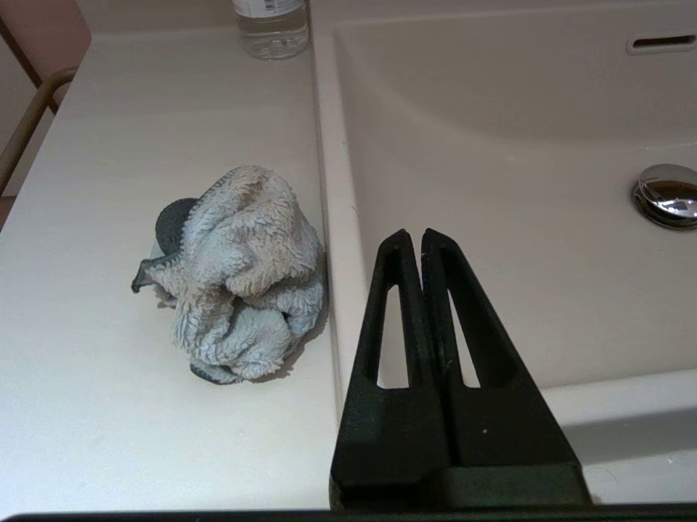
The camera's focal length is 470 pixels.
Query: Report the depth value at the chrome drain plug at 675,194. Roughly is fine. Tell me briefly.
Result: It's about 14in away.
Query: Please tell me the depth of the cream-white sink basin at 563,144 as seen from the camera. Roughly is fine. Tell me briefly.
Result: Looks like 16in.
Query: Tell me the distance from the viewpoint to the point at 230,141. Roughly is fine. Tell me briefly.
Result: It's about 16in away.
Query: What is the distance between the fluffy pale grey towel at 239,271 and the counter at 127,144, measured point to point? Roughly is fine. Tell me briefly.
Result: About 10in.
